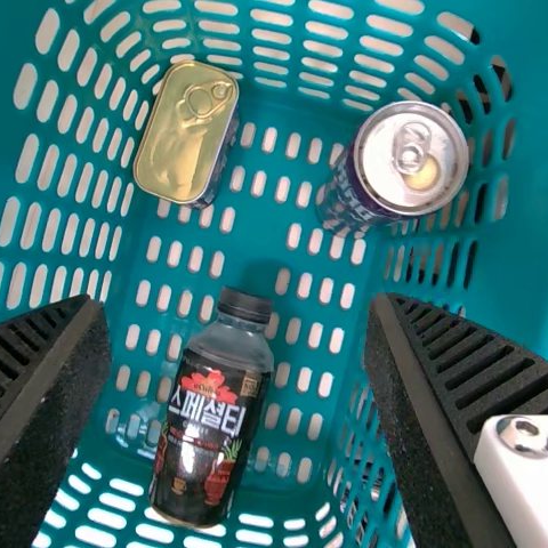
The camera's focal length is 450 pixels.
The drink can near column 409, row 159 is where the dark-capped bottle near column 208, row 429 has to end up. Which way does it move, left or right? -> right
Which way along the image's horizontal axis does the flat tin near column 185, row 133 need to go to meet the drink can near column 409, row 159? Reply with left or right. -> right
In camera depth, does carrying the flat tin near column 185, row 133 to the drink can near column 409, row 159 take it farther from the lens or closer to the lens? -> closer
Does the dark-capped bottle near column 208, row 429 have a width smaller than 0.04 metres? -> nope
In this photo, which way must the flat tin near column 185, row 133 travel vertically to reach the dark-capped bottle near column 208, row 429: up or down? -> down
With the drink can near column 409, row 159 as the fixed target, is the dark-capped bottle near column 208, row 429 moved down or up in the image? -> up
